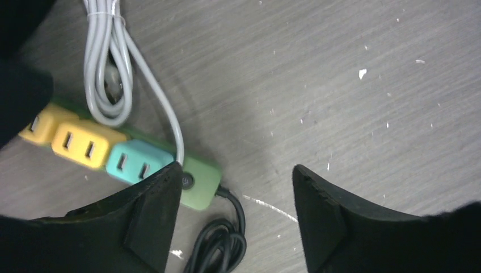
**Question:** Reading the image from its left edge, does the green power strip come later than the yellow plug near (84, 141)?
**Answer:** yes

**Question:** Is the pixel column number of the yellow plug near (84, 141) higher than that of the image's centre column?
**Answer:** no

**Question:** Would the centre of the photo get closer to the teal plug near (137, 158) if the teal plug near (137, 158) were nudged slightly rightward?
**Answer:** yes

